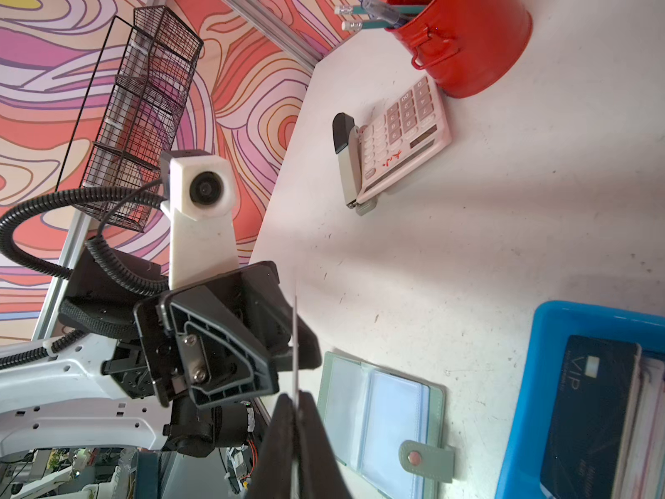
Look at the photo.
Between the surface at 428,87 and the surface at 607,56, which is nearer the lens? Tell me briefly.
Closer: the surface at 607,56
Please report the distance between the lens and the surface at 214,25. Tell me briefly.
Around 62.0 centimetres.
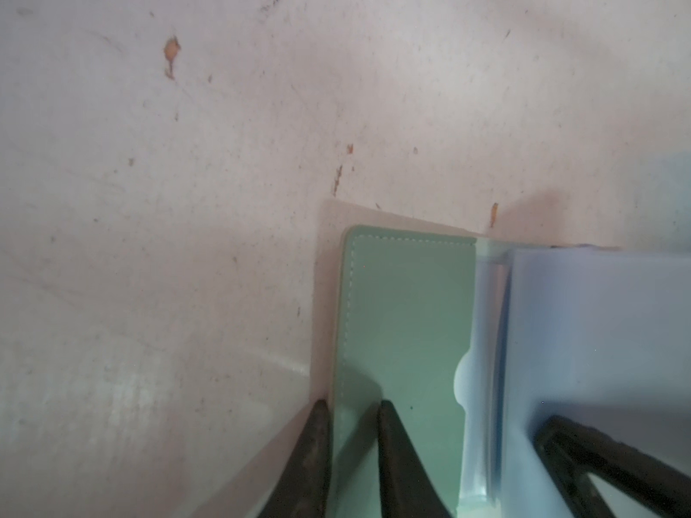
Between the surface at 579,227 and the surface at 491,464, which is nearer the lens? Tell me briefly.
Closer: the surface at 491,464
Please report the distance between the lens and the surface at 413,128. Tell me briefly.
Around 10.5 centimetres.
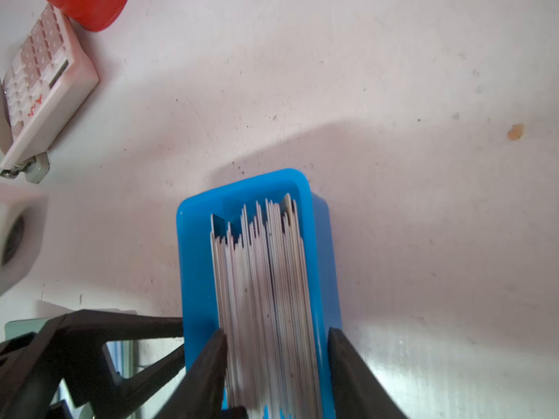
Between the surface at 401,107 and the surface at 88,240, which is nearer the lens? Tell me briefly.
Closer: the surface at 401,107
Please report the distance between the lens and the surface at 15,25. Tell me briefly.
Around 30.5 centimetres.
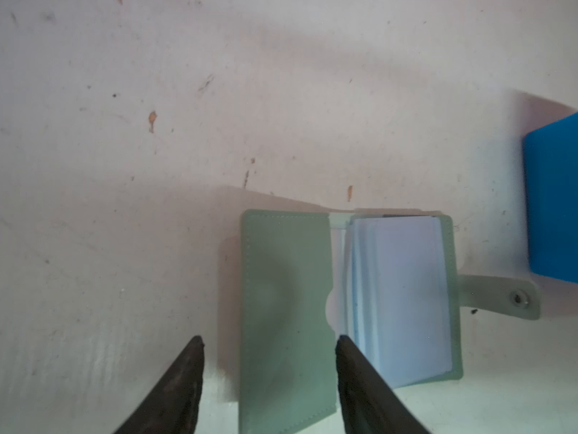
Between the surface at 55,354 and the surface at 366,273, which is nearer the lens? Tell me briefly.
Closer: the surface at 55,354
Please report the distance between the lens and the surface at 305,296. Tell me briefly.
Around 13.1 centimetres.
